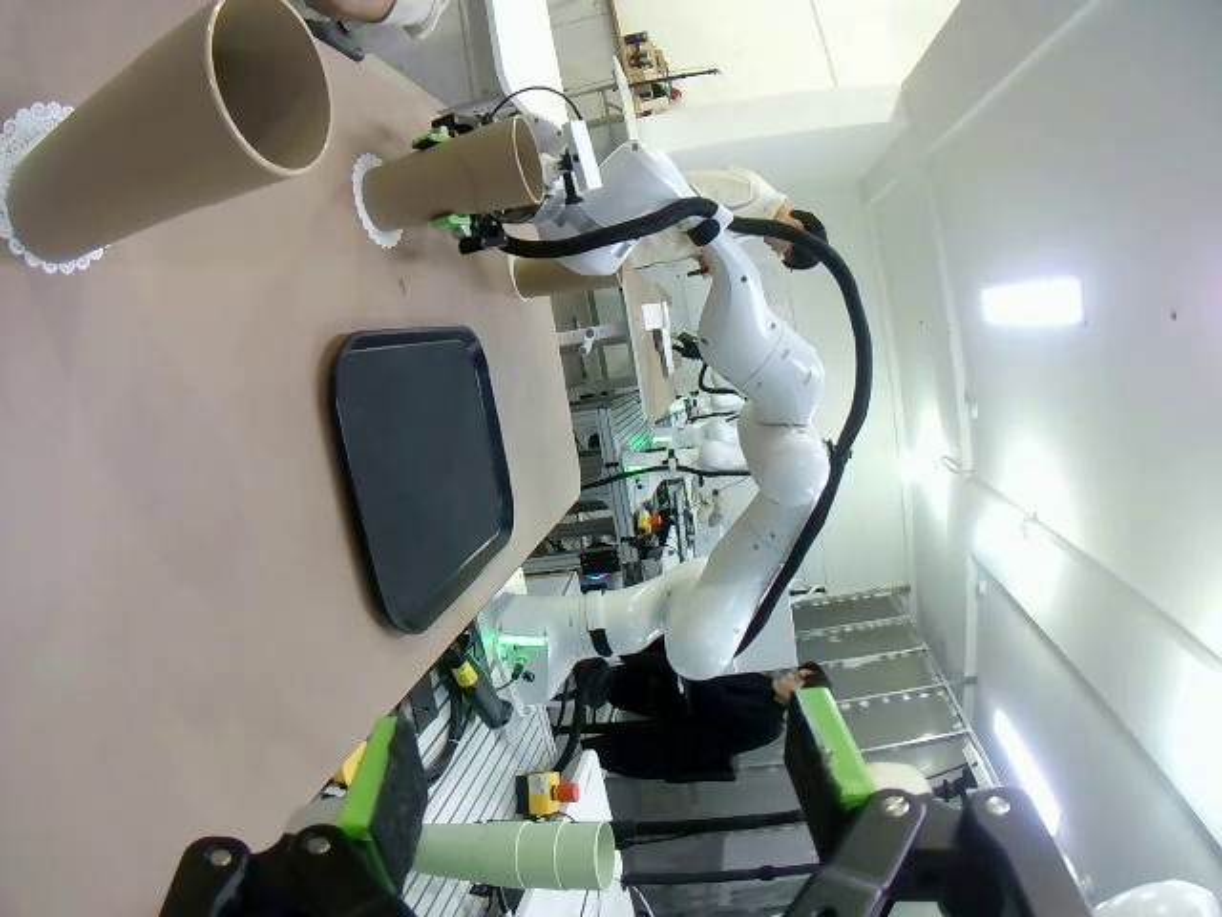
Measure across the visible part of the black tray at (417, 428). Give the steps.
Actual size ≈ 26.5 cm
Opposite edges: (397, 331), (452, 603)
Apparent size = √((452 − 397)² + (603 − 331)²) = 278 px
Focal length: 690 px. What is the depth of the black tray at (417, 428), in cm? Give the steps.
Distance = focal length × actual size ÷ apparent size = 690 × 26.5 ÷ 278 = 65.8 cm
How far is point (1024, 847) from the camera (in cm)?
7.3
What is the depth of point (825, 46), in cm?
394.3
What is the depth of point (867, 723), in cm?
430.7
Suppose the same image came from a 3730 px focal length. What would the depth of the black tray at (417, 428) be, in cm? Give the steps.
Distance = focal length × actual size ÷ apparent size = 3730 × 26.5 ÷ 278 = 355.6 cm
